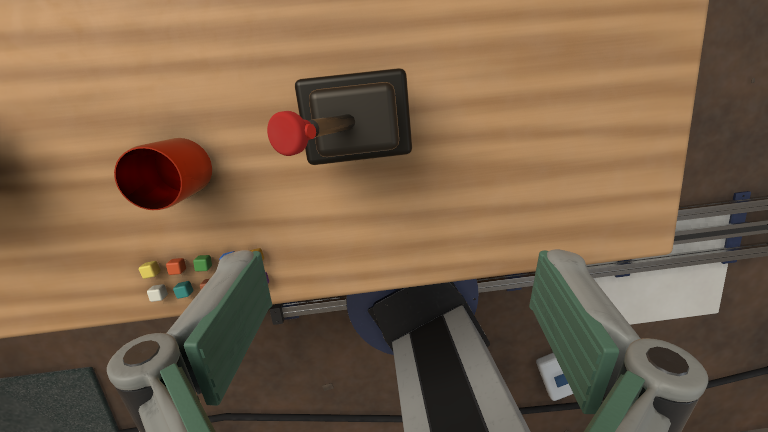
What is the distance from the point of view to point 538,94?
0.501 metres

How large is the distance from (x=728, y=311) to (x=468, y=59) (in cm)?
187.0

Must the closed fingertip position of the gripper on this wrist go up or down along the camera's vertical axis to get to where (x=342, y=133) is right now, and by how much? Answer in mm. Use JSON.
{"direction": "up", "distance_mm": 108}

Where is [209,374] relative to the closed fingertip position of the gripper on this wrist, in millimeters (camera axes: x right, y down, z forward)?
(-52, 20, -36)

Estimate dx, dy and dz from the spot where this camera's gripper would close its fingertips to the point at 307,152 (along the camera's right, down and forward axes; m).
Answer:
(-0.097, -0.098, 0.307)

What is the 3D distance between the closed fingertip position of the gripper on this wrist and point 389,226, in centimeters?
41.1

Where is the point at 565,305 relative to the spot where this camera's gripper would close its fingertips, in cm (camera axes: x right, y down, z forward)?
(4.7, 0.3, -2.9)

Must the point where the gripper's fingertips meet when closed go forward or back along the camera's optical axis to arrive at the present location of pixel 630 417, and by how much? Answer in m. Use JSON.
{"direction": "back", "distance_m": 0.062}

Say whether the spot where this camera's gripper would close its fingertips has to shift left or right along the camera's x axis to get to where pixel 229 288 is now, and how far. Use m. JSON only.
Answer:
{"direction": "left", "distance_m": 0.052}

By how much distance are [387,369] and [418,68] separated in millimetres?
1375

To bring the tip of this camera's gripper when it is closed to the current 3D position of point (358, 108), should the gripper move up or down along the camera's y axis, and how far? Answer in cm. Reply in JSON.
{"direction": "up", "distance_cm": 13.2}

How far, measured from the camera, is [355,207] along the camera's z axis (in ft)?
1.749

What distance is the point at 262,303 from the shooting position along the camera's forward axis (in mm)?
133

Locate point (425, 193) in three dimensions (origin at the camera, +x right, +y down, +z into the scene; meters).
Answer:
(0.060, -0.033, 0.533)

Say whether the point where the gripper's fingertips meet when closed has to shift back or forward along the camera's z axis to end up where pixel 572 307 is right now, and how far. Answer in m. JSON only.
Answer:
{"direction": "back", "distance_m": 0.032}

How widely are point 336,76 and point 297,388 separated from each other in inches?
58.53

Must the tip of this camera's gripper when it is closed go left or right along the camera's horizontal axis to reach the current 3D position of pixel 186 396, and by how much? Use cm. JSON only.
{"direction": "left", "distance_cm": 4.8}

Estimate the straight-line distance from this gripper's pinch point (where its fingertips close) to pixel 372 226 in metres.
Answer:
0.410

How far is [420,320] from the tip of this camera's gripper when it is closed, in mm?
1124

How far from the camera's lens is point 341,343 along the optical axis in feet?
4.963
